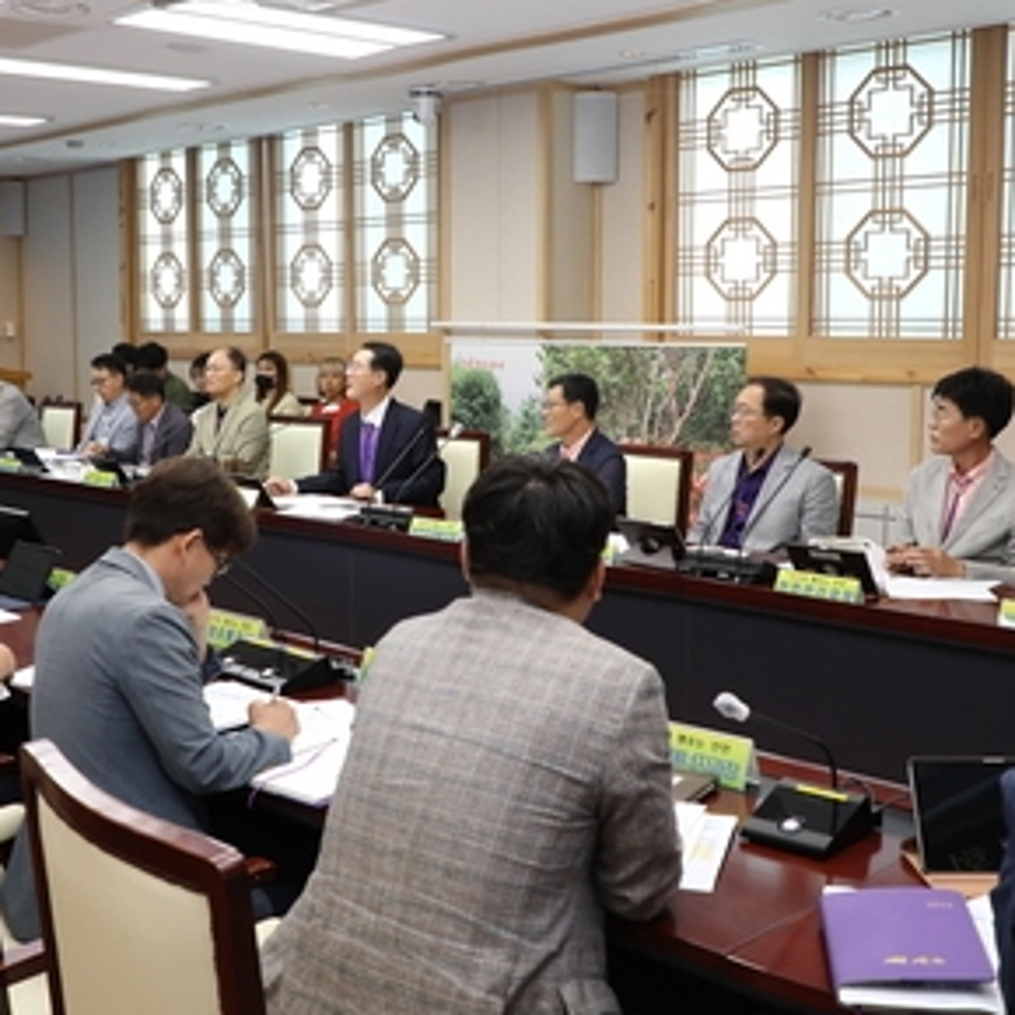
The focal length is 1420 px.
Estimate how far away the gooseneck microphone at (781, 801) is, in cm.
195.5
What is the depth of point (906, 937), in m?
1.555
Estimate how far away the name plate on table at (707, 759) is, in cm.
219.9
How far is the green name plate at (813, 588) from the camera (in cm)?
311.9
